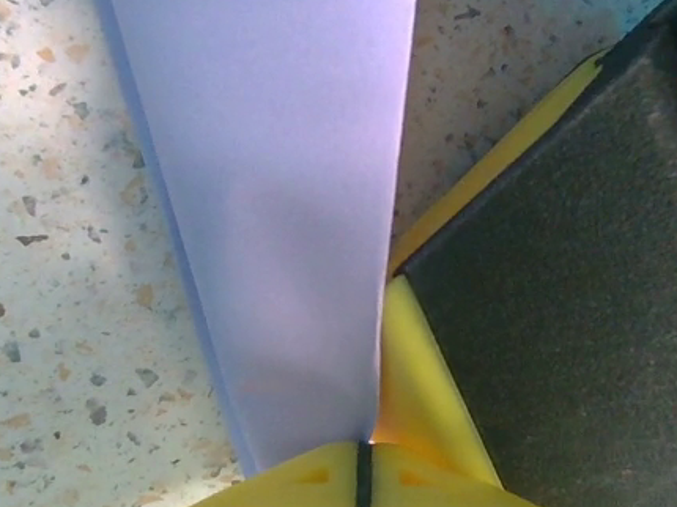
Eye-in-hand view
Question: What distance is there between the surface at (479, 414) and the folded lavender paper at (271, 159)? (Unit: cm) Round it. Just the number.
Answer: 5

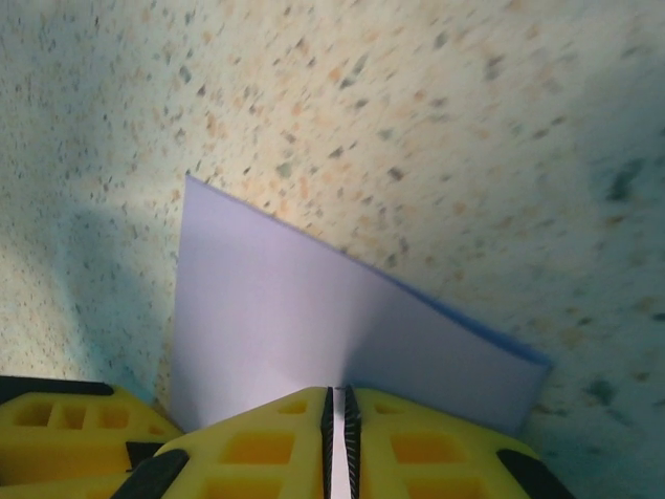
Question: What distance is there between the surface at (59, 157) and the speckled table at (469, 156)? (Unit: cm) Round it. Just the number.
Answer: 16

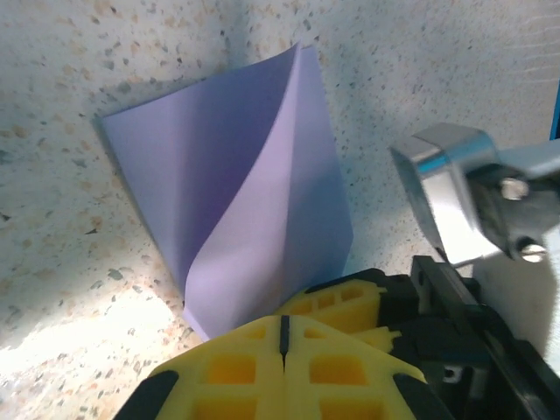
Question: What distance is there between the paper at (255, 192) and the surface at (332, 100)? (Unit: cm) Round it. Just the number.
Answer: 6

